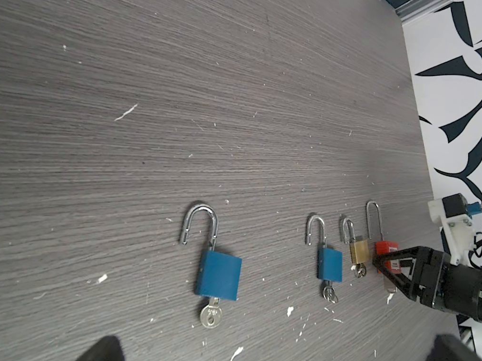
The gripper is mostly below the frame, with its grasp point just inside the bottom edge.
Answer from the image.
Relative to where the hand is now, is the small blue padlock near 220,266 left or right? Left, that's it.
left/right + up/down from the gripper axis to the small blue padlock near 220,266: Shift 43 mm to the left and 100 mm down.
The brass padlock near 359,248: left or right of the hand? Pretty sure it's right.
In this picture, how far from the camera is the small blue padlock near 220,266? Estimated at 273 mm.
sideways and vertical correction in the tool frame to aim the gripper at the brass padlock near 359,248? In the gripper frame, pointing the fingers straight at the brass padlock near 359,248 calls for a shift of 125 mm to the right and 201 mm down.
